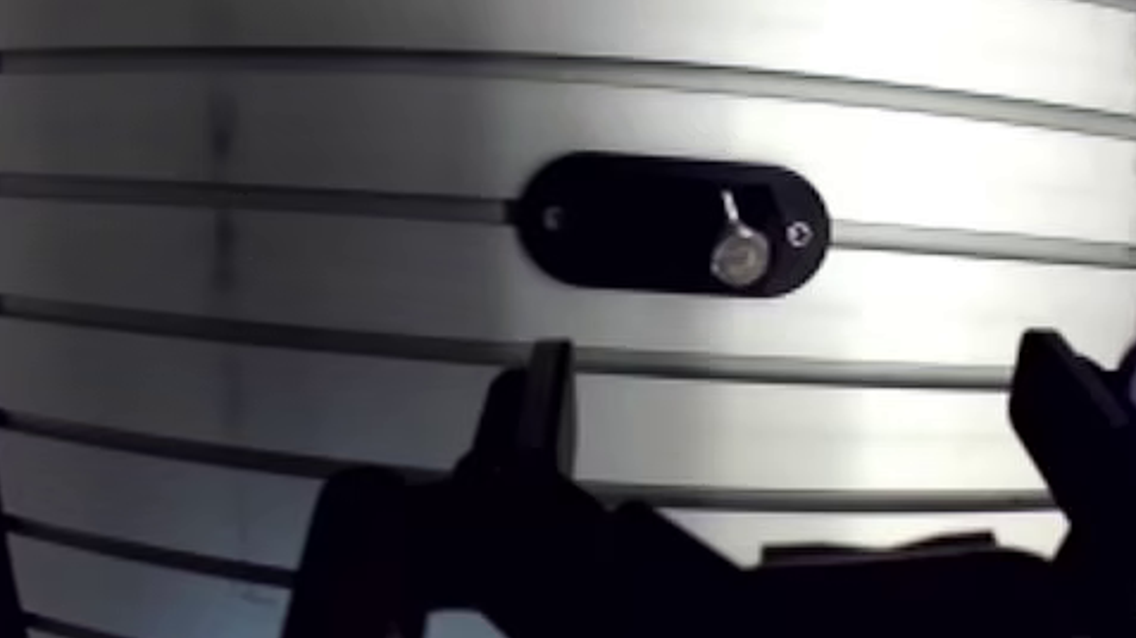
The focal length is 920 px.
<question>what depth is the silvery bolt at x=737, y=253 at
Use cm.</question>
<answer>26.3</answer>
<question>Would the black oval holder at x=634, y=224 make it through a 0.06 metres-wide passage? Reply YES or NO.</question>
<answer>YES</answer>
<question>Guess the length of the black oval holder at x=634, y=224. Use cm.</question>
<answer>10.9</answer>
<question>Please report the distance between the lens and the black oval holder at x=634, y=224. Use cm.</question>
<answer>30.1</answer>
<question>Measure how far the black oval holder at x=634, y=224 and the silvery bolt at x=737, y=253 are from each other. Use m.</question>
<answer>0.049</answer>
